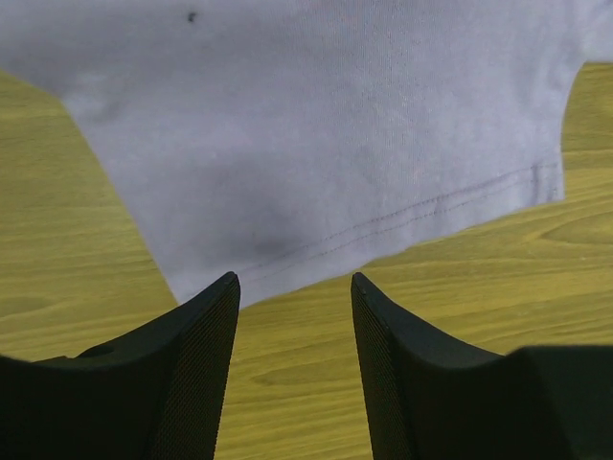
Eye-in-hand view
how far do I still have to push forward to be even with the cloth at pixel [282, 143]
1.9in more.
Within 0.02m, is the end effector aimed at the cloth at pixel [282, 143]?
nope
